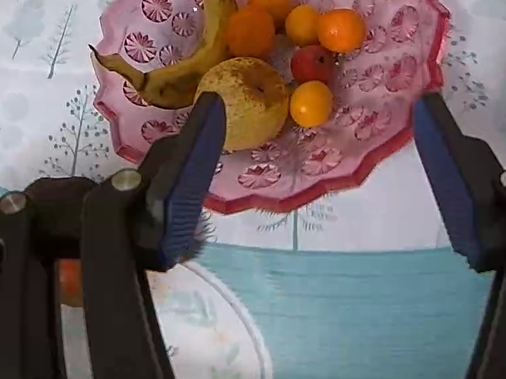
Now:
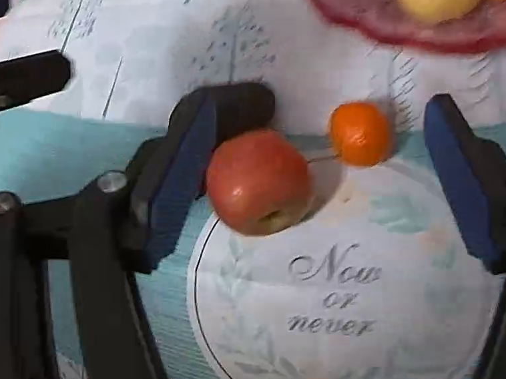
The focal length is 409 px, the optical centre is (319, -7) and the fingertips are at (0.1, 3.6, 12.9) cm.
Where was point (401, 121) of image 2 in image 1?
[200, 230]
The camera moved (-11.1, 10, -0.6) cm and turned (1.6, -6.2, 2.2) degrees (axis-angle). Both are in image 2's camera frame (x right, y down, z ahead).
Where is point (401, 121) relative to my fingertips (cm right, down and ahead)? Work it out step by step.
In image 1: (200, 230)
Lens distortion: too large to triangulate
Depth ~ 27.2 cm
Right of the camera ~ 5.8 cm
Down from the camera ~ 8.9 cm
From the fingertips = (right, down, depth) - fingertips = (5.8, 8.9, 27.2) - (0.1, 3.6, 12.9) = (5.7, 5.3, 14.3) cm
If I closed now, would that point be between the fingertips? no
